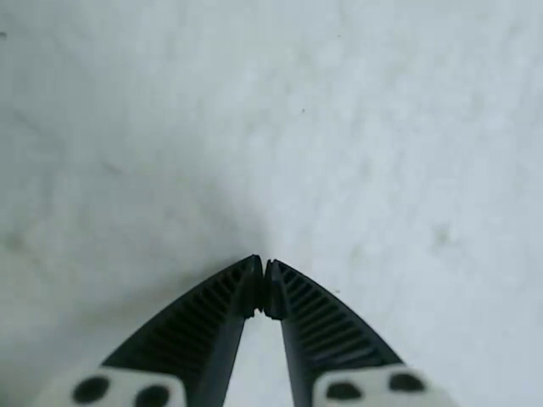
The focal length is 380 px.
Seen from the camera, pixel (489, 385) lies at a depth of 6.3 in.
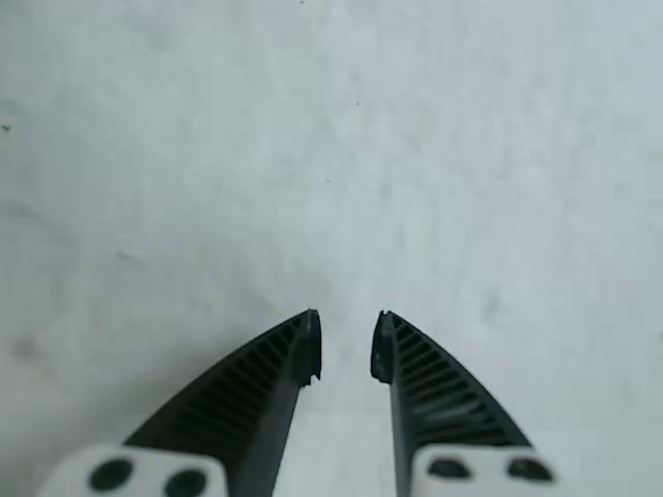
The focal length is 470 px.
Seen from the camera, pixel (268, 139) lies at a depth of 6.3 in.
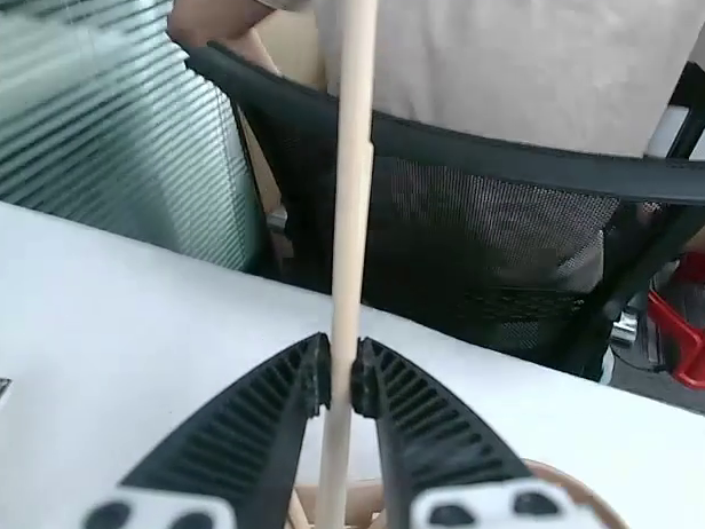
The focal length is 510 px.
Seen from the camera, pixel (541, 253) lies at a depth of 19.6 in.
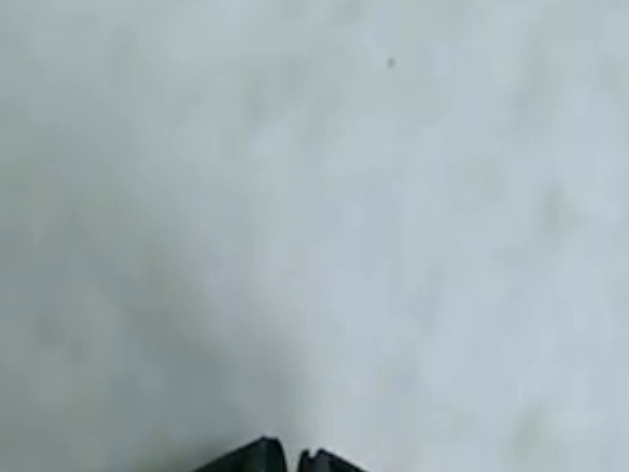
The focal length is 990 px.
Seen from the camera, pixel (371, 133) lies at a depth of 5.1 in.
